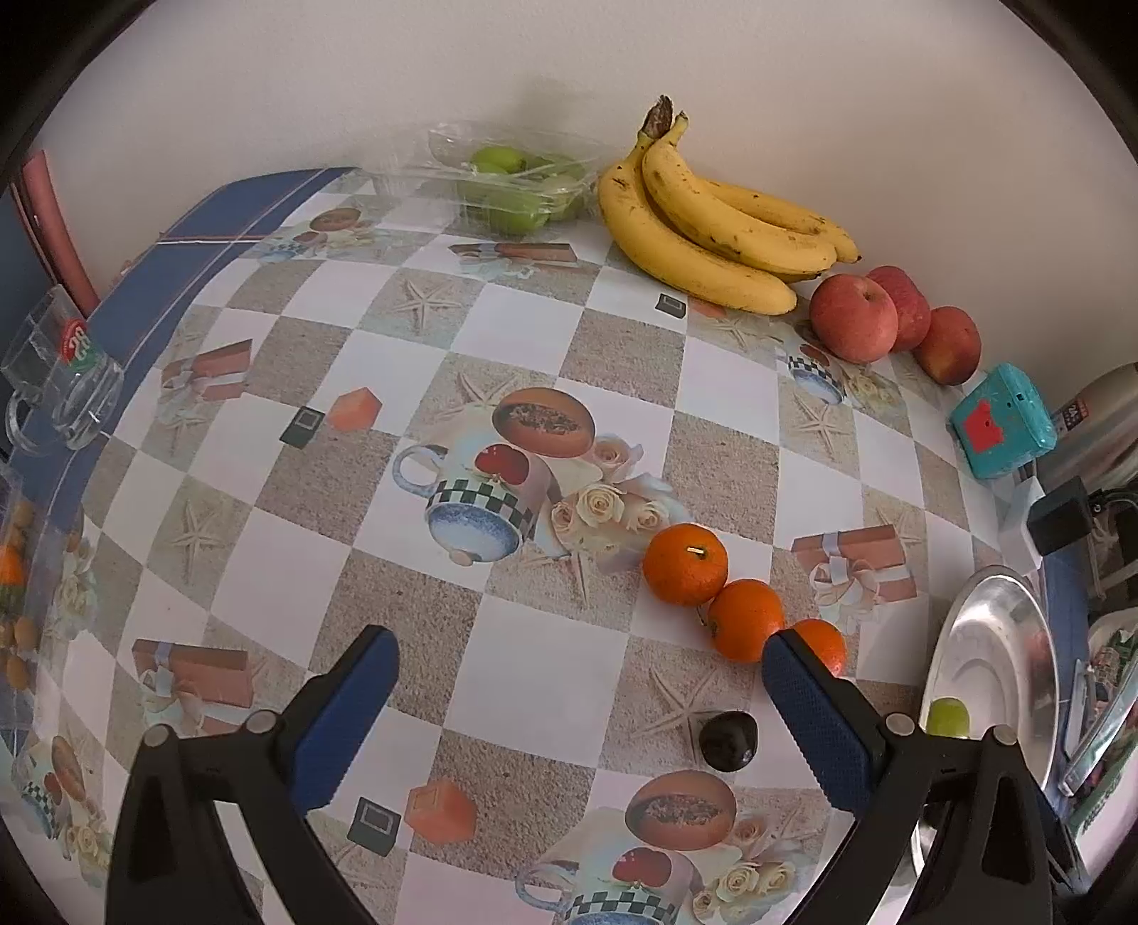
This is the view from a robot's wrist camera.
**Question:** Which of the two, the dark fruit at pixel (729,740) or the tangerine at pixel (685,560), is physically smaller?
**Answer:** the dark fruit

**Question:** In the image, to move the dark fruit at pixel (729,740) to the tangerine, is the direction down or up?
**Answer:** up

